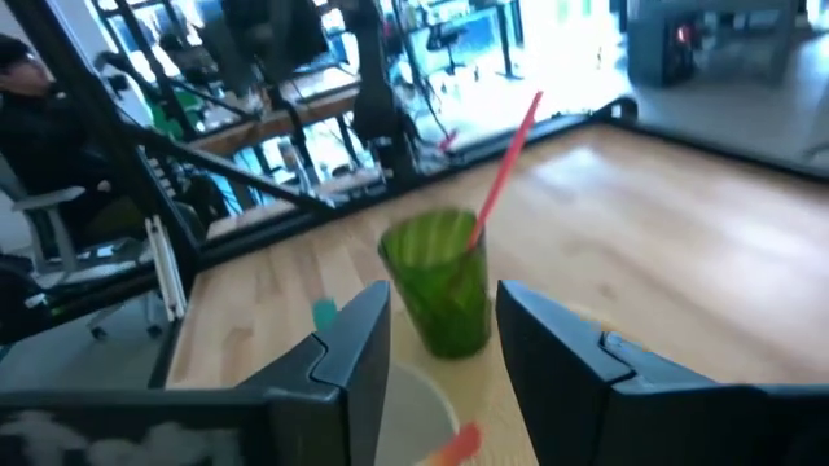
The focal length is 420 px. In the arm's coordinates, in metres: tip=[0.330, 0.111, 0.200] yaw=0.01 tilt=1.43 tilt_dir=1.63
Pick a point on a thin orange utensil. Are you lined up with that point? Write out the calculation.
Thin orange utensil: pixel (461, 447)
Spot straight below the gripper: below the picture
Gap right in the picture ~ -0.032 m
Gap up in the picture ~ 0.064 m
Picture right, in the arm's axes = (cos(yaw), sin(yaw)) = (cos(0.01), sin(0.01)) = (1.000, 0.010)
Picture up, in the arm's axes = (-sin(yaw), cos(yaw)) = (-0.010, 1.000)
Move = gap right * picture right + gap up * picture up = -0.032 * (1.000, 0.010) + 0.064 * (-0.010, 1.000) = (-0.033, 0.064) m
Target = tip + move = (0.330, 0.111) + (-0.033, 0.064) = (0.297, 0.175) m
Length of the move = sqrt((-0.033)**2 + 0.064**2) = 0.072 m
Lined up (within 0.02 m)? 0.072 >= 0.02, so no
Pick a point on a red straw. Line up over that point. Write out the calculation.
Red straw: pixel (520, 137)
Spot straight below the gripper: below the picture
Gap right in the picture ~ 0.045 m
Gap up in the picture ~ 0.142 m
Picture right, in the arm's axes = (cos(yaw), sin(yaw)) = (cos(0.01), sin(0.01)) = (1.000, 0.010)
Picture up, in the arm's axes = (-sin(yaw), cos(yaw)) = (-0.010, 1.000)
Move = gap right * picture right + gap up * picture up = 0.045 * (1.000, 0.010) + 0.142 * (-0.010, 1.000) = (0.044, 0.142) m
Target = tip + move = (0.330, 0.111) + (0.044, 0.142) = (0.374, 0.253) m
Length of the move = sqrt(0.044**2 + 0.142**2) = 0.149 m
Lined up before the move (within 0.02 m)? 0.149 >= 0.02, so no
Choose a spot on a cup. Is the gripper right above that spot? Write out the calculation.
Cup: pixel (435, 269)
Spot straight below the gripper: below the picture
Gap right in the picture ~ -0.027 m
Gap up in the picture ~ 0.169 m
Picture right, in the arm's axes = (cos(yaw), sin(yaw)) = (cos(0.01), sin(0.01)) = (1.000, 0.010)
Picture up, in the arm's axes = (-sin(yaw), cos(yaw)) = (-0.010, 1.000)
Move = gap right * picture right + gap up * picture up = -0.027 * (1.000, 0.010) + 0.169 * (-0.010, 1.000) = (-0.029, 0.169) m
Target = tip + move = (0.330, 0.111) + (-0.029, 0.169) = (0.301, 0.280) m
Length of the move = sqrt((-0.029)**2 + 0.169**2) = 0.171 m
Lined up (within 0.02 m)? 0.171 >= 0.02, so no
